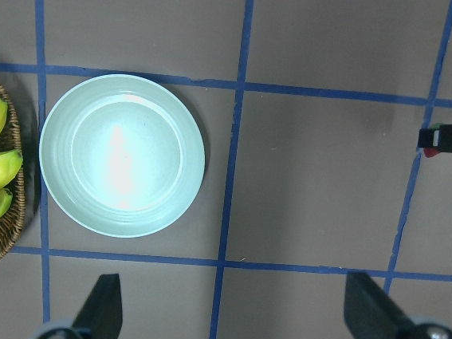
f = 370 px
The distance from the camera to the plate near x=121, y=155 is 46.4 centimeters.
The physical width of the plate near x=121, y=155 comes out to 19.7 centimeters.
